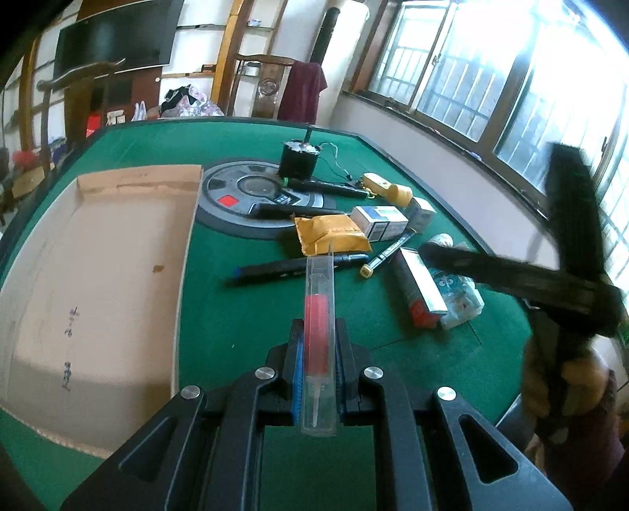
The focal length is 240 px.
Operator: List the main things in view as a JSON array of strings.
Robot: ["green table", "shallow cardboard box", "round grey disc", "black markers", "yellow packet", "small cartons", "black gripper", "second gripper held by a hand", "wooden chairs", "wall-mounted TV", "windows"]
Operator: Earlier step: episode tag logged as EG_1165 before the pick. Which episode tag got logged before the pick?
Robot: EG_1165
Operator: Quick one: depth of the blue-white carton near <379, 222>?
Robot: 27.4 cm.
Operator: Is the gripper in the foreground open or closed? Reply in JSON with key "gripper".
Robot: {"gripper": "closed"}
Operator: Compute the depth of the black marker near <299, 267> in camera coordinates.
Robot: 21.6 cm.
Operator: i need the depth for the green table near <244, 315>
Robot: 18.1 cm.
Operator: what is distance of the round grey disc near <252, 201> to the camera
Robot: 28.8 cm.
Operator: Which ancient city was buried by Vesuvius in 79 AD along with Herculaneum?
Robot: Pompeii
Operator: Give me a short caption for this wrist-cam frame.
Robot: Gripper holding a clear and red item over a cluttered green table
